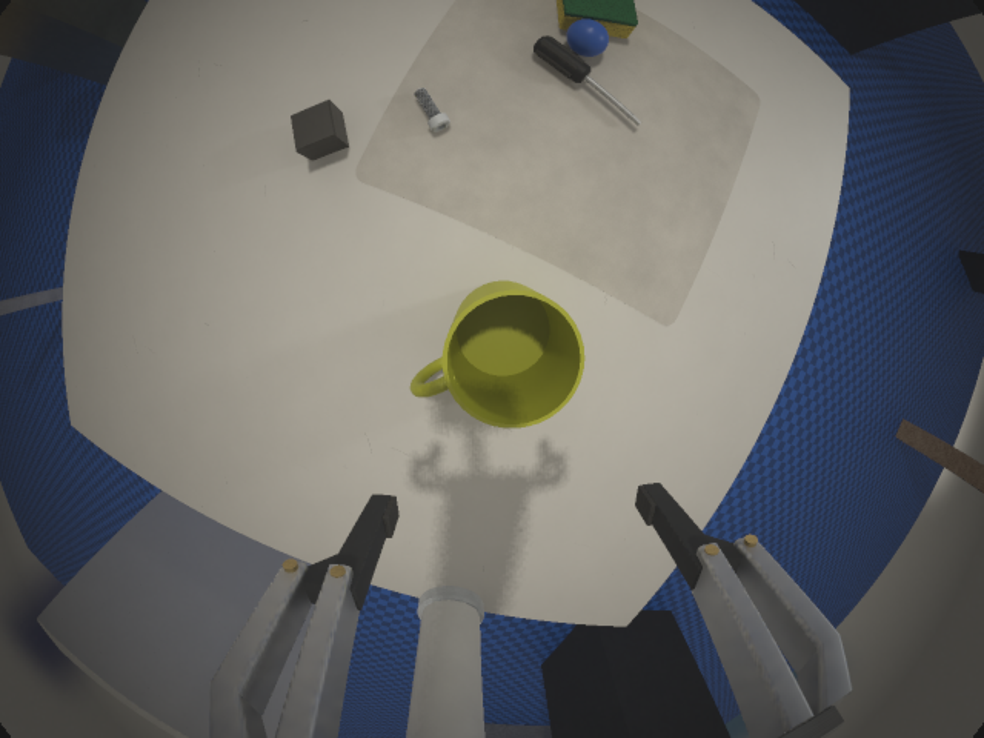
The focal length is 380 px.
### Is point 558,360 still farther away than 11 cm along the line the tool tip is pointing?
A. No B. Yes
B. Yes

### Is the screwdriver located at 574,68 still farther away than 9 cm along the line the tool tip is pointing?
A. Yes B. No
A. Yes

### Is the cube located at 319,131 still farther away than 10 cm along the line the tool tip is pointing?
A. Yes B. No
A. Yes

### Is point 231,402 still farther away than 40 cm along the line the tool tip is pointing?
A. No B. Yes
A. No

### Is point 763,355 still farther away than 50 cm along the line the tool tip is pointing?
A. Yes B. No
B. No

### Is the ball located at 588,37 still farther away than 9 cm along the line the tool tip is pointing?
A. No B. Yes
B. Yes

